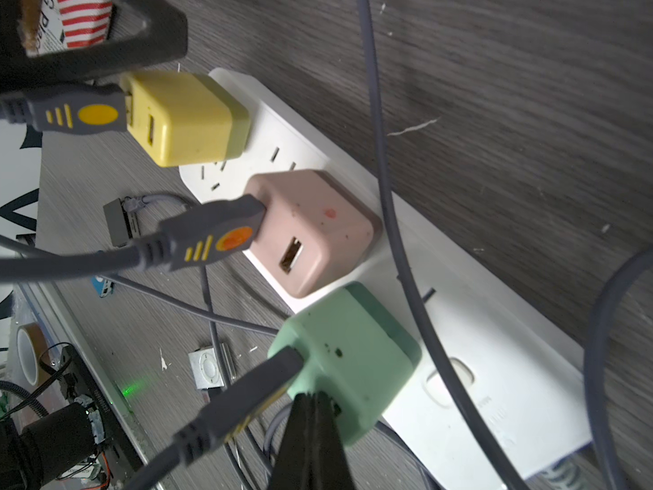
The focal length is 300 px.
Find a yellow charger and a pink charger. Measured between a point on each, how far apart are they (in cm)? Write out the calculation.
Yellow charger: pixel (188, 121), depth ≈ 12.6 cm
Pink charger: pixel (320, 229), depth ≈ 9.2 cm
Gap in the image plane ≈ 6.9 cm
Depth gap = 12.6 - 9.2 = 3.4 cm
Total distance = sqrt(gap in the image plane^2 + depth gap^2) = sqrt(6.9^2 + 3.4^2) = 7.7 cm
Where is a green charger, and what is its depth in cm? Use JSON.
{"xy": [358, 351], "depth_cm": 10.2}
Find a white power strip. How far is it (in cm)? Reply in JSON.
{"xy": [516, 358], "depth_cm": 10.5}
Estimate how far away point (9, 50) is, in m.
0.11
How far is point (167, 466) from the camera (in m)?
0.07
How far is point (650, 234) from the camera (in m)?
0.10
